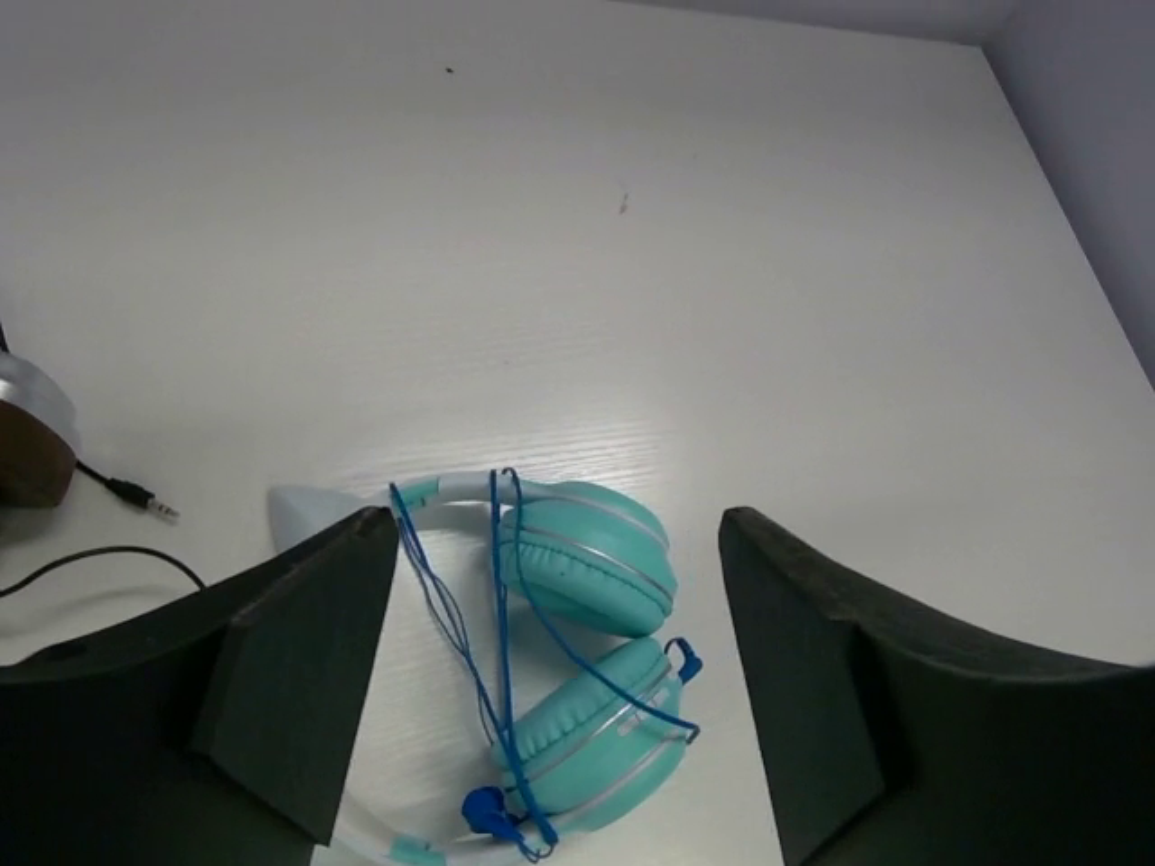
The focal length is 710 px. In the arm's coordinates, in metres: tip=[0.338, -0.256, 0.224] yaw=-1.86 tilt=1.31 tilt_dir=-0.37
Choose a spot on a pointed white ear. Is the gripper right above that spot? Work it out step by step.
Pointed white ear: pixel (302, 513)
Where the gripper would land: (429, 648)
Offset right in the image ≈ -0.066 m
Offset up in the image ≈ 0.060 m
Image right, in the arm's axes = (cos(yaw), sin(yaw)) = (cos(-1.86), sin(-1.86)) = (-0.285, -0.958)
Image up, in the arm's axes = (-sin(yaw), cos(yaw)) = (0.958, -0.285)
Move = offset right × image right + offset up × image up = -0.066 × (-0.285, -0.958) + 0.060 × (0.958, -0.285) = (0.076, 0.046) m
New position = tip + move = (0.338, -0.256) + (0.076, 0.046) = (0.414, -0.210) m
Length of the move = √(0.076² + 0.046²) = 0.089 m
Lined up (within 0.02 m)? 0.089 ≥ 0.02, so no
